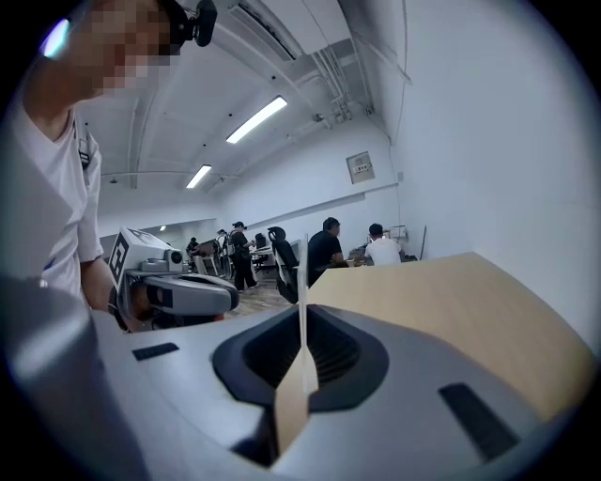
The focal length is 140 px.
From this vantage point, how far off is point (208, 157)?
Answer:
Approximately 3.01 m.
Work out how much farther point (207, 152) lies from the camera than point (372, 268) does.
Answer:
1.99 m more distance.
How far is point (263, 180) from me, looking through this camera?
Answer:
Close to 3.79 m.
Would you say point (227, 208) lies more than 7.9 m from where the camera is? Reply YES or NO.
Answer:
NO
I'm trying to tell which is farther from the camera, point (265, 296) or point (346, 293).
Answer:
Point (265, 296), it's more distant.
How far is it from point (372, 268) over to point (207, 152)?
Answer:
Approximately 4.20 m.
